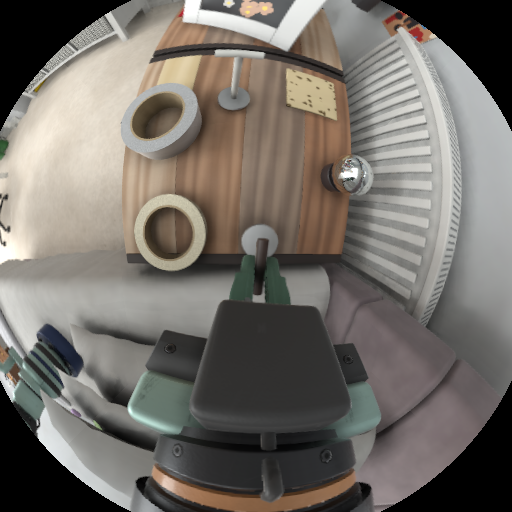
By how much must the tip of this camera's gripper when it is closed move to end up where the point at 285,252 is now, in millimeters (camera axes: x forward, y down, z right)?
(118, -13, 46)

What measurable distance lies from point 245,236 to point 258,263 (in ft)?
0.321

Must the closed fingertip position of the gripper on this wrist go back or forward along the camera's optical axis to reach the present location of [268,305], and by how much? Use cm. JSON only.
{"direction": "back", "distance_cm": 12.0}

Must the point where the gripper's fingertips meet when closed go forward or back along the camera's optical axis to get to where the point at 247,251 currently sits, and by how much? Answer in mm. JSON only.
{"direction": "forward", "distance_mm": 75}

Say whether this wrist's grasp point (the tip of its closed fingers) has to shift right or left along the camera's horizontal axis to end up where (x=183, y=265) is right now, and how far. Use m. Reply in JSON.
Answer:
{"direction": "left", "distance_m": 0.111}

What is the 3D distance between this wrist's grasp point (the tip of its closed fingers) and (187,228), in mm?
143

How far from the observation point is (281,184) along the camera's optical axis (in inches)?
9.85

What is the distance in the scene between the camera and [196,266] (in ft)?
0.955

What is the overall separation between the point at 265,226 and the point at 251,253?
0.043m

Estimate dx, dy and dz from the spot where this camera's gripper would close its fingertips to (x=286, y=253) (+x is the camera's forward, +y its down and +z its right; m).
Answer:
(0.119, -0.012, 0.048)

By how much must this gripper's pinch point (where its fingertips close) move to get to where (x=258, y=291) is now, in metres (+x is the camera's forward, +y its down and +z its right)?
(-0.014, 0.025, -0.001)

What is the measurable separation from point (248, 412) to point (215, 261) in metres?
0.258

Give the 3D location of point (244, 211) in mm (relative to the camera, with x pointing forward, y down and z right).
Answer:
(254, -68, -17)

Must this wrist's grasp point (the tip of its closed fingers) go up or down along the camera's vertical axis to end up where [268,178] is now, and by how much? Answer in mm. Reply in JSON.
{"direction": "up", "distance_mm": 126}

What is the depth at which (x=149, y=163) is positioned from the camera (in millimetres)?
203

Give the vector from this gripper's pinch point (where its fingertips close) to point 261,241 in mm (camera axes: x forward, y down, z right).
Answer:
(-29, -19, 1)

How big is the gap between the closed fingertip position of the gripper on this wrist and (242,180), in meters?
0.142

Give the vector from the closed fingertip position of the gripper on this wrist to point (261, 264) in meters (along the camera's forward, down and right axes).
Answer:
(-0.023, 0.000, 0.001)

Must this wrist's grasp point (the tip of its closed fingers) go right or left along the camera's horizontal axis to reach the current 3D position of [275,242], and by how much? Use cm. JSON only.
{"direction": "right", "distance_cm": 2.3}

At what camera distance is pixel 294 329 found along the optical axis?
0.131 feet
